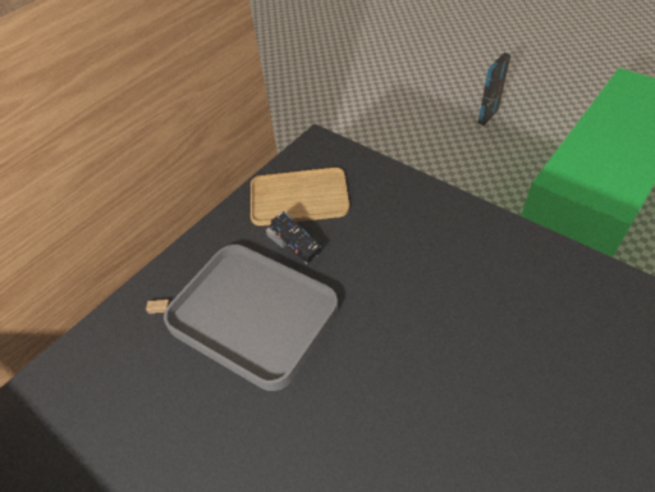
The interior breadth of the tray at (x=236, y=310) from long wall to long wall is 24 cm.
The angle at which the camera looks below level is 51°.
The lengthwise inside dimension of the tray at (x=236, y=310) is 31 cm.
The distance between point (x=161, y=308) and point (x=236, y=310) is 16 cm.
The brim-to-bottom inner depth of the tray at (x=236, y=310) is 3 cm.
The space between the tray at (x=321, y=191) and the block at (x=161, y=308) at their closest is 29 cm.
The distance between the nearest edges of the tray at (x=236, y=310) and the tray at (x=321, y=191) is 10 cm.
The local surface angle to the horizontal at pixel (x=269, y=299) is 0°.
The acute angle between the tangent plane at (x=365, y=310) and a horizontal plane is 0°.
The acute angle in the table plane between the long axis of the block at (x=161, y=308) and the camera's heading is 88°.
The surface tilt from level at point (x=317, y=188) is 0°.
